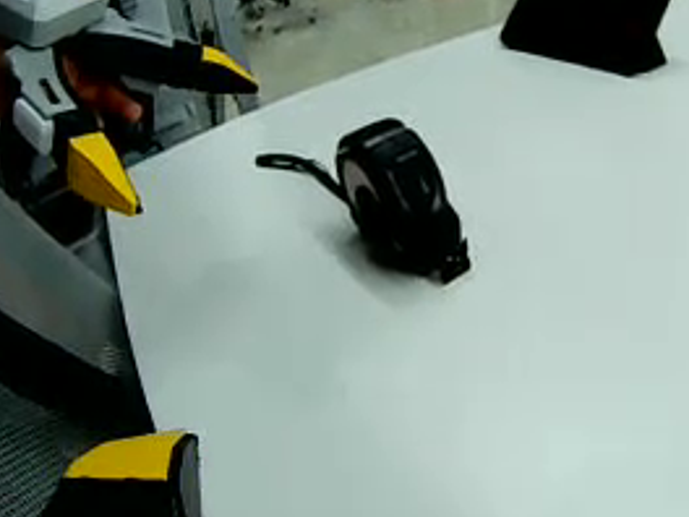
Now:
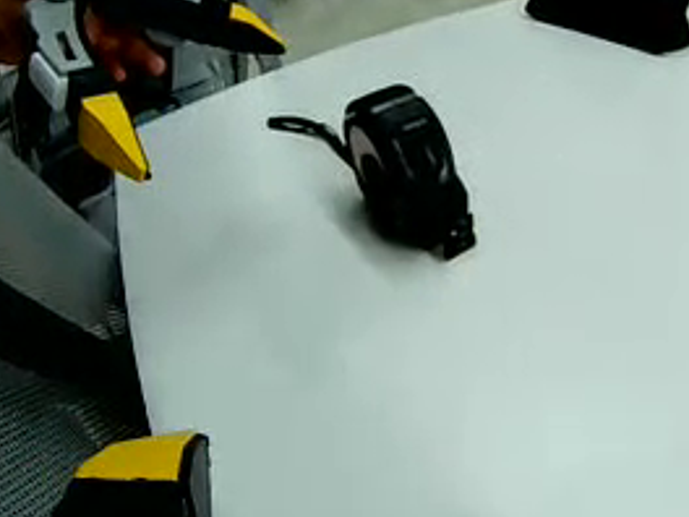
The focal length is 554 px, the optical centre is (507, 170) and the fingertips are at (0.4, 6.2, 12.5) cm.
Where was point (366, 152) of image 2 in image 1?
[360, 185]
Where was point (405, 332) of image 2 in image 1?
[404, 356]
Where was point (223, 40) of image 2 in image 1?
[197, 83]
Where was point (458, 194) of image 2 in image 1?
[451, 221]
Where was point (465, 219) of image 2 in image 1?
[459, 244]
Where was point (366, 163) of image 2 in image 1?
[361, 195]
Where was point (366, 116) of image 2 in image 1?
[359, 150]
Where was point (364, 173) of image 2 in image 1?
[358, 205]
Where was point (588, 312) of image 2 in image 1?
[583, 324]
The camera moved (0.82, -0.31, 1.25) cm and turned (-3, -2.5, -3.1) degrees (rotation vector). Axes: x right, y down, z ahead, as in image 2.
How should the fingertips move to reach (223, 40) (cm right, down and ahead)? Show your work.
Match in image 1: (197, 83)
Lens distortion: too large to triangulate
Depth ≈ 28.0 cm
Right of the camera ≈ -16.2 cm
Down from the camera ≈ -7.4 cm
Offset = (right, down, depth) - fingertips = (-16.2, -7.4, 28.0) - (0.4, 6.2, 12.5) = (-16.6, -13.6, 15.5) cm
Is that point where the fingertips would close? no
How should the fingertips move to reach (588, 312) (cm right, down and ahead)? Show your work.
Match in image 1: (583, 324)
Lens distortion: too large to triangulate
Depth ≈ 28.8 cm
Right of the camera ≈ 4.3 cm
Down from the camera ≈ 7.6 cm
Offset = (right, down, depth) - fingertips = (4.3, 7.6, 28.8) - (0.4, 6.2, 12.5) = (3.9, 1.4, 16.3) cm
Is that point where the fingertips would close? no
